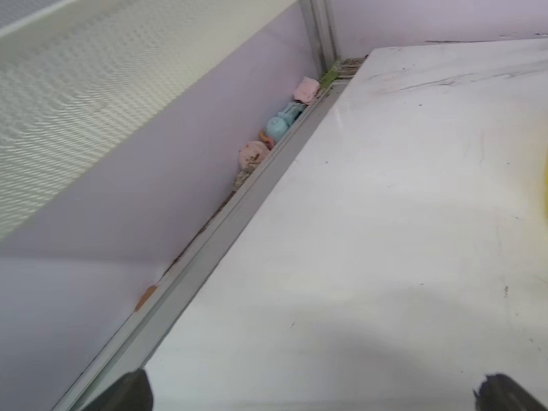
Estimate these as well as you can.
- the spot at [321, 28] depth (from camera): 18.4 inches.
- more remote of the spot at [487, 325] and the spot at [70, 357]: The spot at [70, 357].
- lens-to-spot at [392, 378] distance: 7.1 inches.
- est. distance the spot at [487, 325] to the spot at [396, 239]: 3.1 inches.
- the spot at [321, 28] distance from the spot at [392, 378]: 17.0 inches.
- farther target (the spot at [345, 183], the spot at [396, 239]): The spot at [345, 183].
